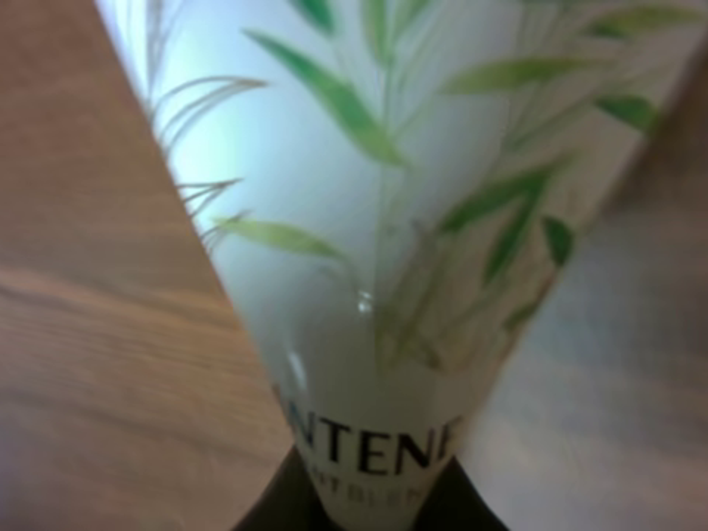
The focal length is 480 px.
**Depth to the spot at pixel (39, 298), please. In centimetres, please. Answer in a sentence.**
Measured from the camera, the spot at pixel (39, 298) is 17.0 centimetres away.

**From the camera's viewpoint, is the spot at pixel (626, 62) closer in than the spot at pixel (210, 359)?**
Yes

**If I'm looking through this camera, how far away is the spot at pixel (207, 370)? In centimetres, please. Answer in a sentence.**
The spot at pixel (207, 370) lies at roughly 15.9 centimetres from the camera.

